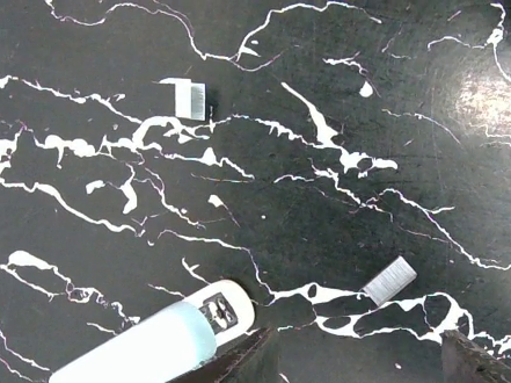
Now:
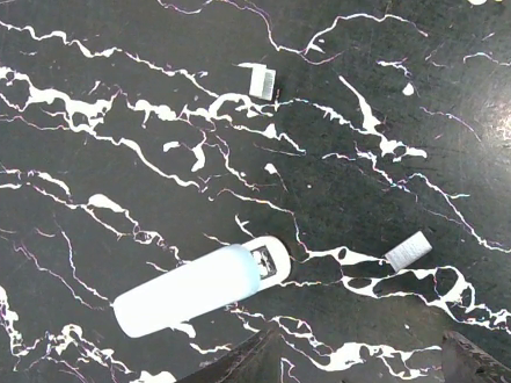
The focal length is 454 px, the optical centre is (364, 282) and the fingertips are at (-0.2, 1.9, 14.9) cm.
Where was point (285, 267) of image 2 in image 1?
[248, 314]
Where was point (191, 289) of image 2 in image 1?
[141, 355]
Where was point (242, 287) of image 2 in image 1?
[193, 351]
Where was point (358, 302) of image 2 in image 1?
[338, 344]
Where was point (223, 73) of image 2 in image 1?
[143, 93]
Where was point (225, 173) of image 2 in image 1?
[163, 212]
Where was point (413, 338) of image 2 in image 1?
[406, 378]
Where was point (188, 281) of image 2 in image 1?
[135, 346]
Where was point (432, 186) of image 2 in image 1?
[408, 201]
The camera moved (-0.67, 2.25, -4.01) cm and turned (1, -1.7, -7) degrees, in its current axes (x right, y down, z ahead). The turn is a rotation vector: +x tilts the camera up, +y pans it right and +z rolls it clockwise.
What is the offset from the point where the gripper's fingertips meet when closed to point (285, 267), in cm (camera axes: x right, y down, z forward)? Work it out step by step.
Same point in image 1: (248, 314)
Lens distortion: small
With the camera's turn undone = (248, 314) rotated by (-1, 1.7, 7) degrees = (259, 308)
Shift in y = 308 - 267 = 41 px
Pixels from centre = 308 - 282 = 26 px
Depth = (focal length · move down - pixels from centre · move ahead) / shift = (454 · 2.25 - 26 · (-4.01)) / 41 = (1021.5 - (-104.26)) / 41 = 1125.76 / 41 = 27.5 cm
Right of the camera = (x - centre x) · depth / focal length = (285 - 364) · 27.5 / 454 = -4.8 cm
Down from the camera = (y - centre y) · depth / focal length = (267 - 282) · 27.5 / 454 = -0.9 cm
From the fingertips = (right, down, depth) - fingertips = (-4.8, -0.9, 27.5) - (-0.2, 1.9, 14.9) = (-4.6, -2.8, 12.6) cm
Between the fingers? no
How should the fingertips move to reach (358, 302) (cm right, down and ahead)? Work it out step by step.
Same point in image 1: (338, 344)
Lens distortion: small
With the camera's turn undone = (338, 344) rotated by (-1, 1.7, 7) degrees = (344, 349)
Shift in y = 349 - 302 = 47 px
Pixels from centre = 349 - 282 = 67 px
Depth = (focal length · move down - pixels from centre · move ahead) / shift = (454 · 2.25 - 67 · (-4.01)) / 47 = (1021.5 - (-268.67)) / 47 = 1290.17 / 47 = 27.5 cm
Right of the camera = (x - centre x) · depth / focal length = (358 - 364) · 27.5 / 454 = -0.4 cm
Down from the camera = (y - centre y) · depth / focal length = (302 - 282) · 27.5 / 454 = 1.2 cm
From the fingertips = (right, down, depth) - fingertips = (-0.4, 1.2, 27.5) - (-0.2, 1.9, 14.9) = (-0.2, -0.7, 12.6) cm
Between the fingers? no
